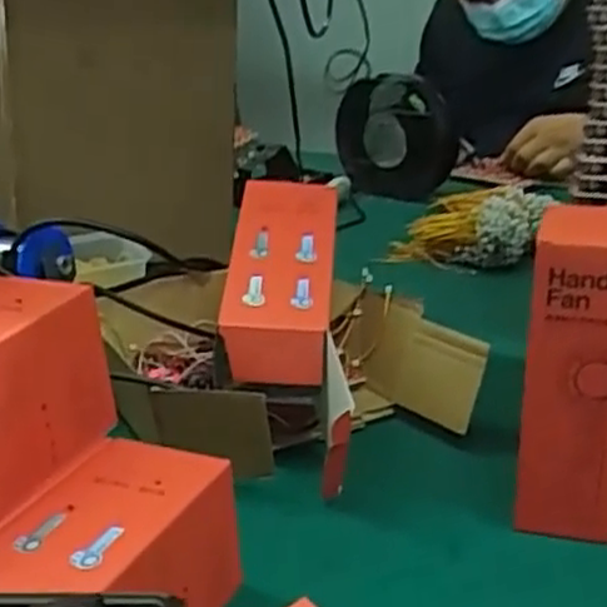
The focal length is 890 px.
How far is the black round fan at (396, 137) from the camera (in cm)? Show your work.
Opposite edges: (396, 73), (396, 200)
Physical size: about 17.8 cm
Apparent size = 200 - 73 = 127 px
Distance = focal length * physical size / apparent size = 890 * 17.8 / 127 = 124.7 cm
